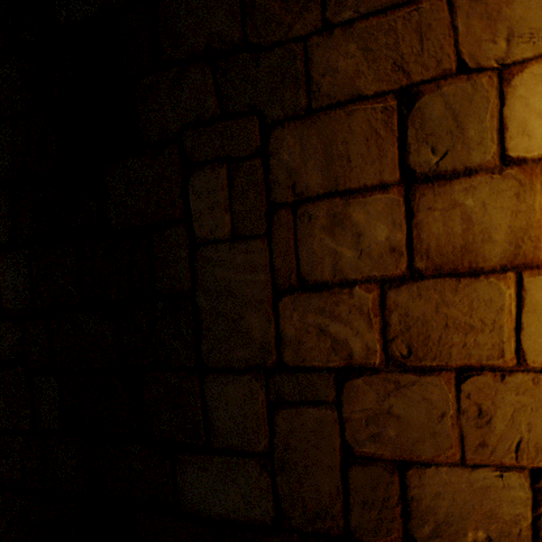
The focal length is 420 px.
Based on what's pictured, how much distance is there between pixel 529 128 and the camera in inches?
54.5

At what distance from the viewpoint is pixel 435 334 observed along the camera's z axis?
1.46m

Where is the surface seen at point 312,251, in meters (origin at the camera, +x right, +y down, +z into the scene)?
(0.17, -0.07, 1.65)

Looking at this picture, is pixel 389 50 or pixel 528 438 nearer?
pixel 528 438

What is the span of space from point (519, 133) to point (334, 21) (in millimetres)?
787

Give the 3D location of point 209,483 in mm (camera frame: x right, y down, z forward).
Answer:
(-270, 949, 1791)

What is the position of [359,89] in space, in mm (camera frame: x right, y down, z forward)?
(330, -661, 1592)

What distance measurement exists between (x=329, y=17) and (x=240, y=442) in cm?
172

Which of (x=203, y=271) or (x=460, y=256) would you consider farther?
(x=203, y=271)

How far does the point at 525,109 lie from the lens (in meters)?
1.39

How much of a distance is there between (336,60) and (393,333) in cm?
104

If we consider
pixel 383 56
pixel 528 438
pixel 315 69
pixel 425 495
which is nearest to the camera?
pixel 528 438

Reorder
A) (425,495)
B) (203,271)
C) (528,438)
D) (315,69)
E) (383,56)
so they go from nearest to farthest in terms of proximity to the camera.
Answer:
(528,438)
(425,495)
(383,56)
(315,69)
(203,271)

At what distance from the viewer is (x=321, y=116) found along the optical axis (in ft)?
5.41

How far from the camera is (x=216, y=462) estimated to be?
178cm

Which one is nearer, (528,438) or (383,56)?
(528,438)

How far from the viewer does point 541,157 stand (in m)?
1.37

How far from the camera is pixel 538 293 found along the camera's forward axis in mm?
1357

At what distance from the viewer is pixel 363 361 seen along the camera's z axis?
1.56 m

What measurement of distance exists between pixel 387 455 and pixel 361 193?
981 millimetres

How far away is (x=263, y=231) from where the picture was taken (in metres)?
1.74

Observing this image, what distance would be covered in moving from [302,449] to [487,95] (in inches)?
56.9

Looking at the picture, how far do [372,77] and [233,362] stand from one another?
1.23m
